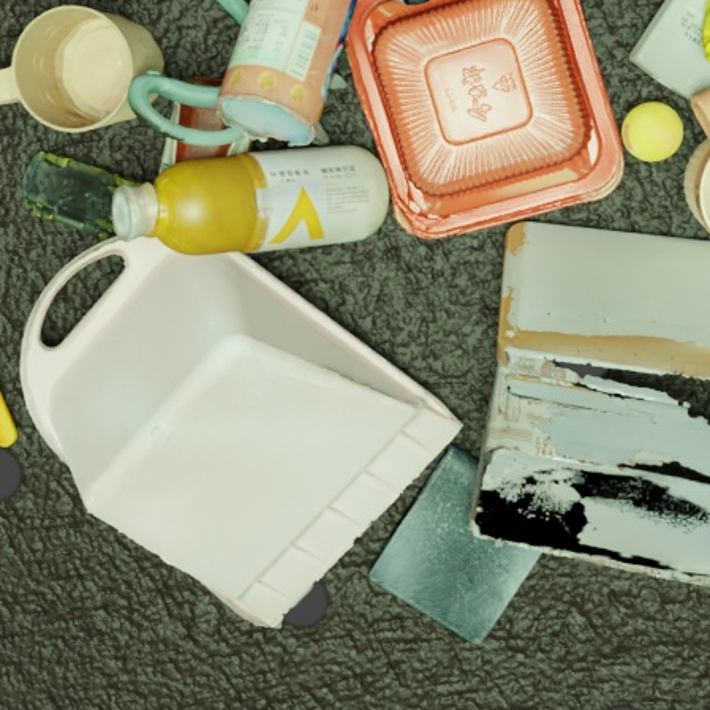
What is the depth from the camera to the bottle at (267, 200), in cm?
97.8
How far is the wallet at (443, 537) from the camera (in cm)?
104.2
